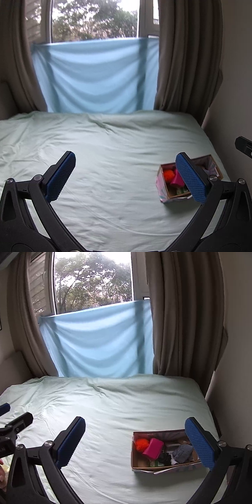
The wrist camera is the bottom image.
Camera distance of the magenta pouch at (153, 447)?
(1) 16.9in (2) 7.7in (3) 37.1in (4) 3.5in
1
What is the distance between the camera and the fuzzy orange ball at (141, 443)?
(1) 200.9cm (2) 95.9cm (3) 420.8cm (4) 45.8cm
4
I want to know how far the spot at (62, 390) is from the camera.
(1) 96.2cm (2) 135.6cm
1
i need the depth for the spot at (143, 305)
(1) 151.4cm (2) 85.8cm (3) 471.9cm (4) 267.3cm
2
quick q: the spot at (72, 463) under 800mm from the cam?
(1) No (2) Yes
2
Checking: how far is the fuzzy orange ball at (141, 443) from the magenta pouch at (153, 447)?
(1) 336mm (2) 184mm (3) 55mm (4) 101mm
3
